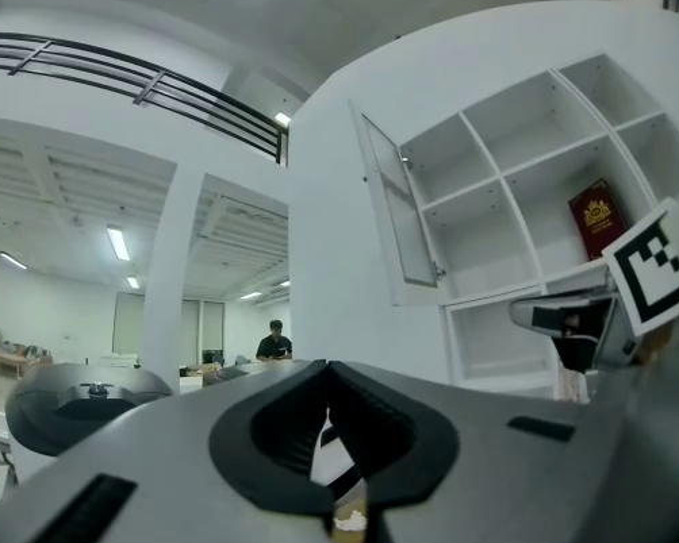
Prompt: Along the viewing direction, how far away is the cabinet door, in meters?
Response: Looks like 0.50 m.

